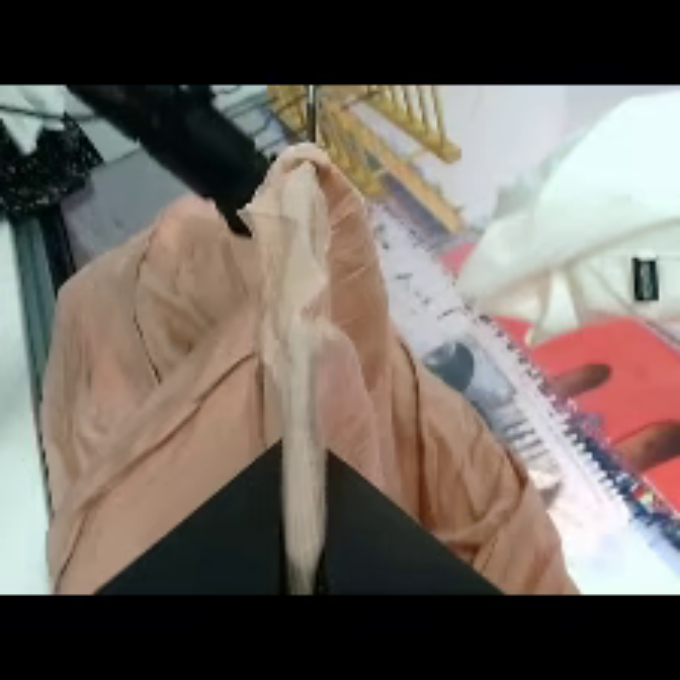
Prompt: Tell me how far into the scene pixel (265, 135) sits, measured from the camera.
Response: Approx. 100.2 centimeters

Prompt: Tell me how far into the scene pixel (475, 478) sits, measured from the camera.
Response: Approx. 53.4 centimeters

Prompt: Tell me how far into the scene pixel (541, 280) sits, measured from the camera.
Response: Approx. 61.6 centimeters

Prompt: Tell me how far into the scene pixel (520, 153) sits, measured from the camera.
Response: Approx. 80.2 centimeters

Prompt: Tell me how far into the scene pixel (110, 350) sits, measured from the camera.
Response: Approx. 73.3 centimeters

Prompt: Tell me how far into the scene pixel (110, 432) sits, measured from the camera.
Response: Approx. 65.5 centimeters

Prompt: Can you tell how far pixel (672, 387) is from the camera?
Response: Approx. 55.2 centimeters

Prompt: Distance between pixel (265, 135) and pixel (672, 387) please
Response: Approx. 66.7 centimeters

